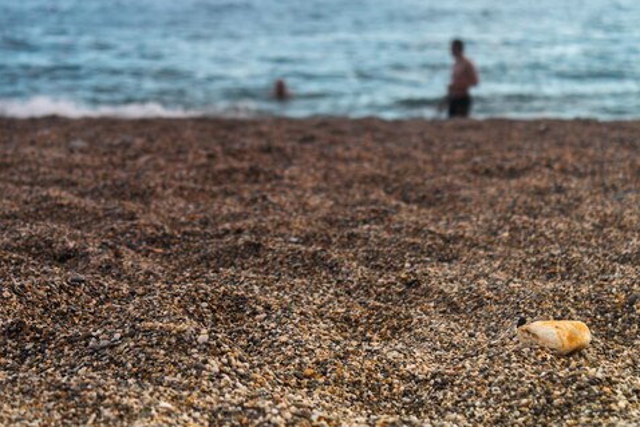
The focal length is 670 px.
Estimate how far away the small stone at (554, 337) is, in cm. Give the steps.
Edges: (517, 336), (592, 336)
Real size ≈ 37.0 cm
Size in pixels = 592 − 517 = 75 px
Distance = focal length × real size / size in pixels = 670 × 37.0 / 75 = 330.5 cm
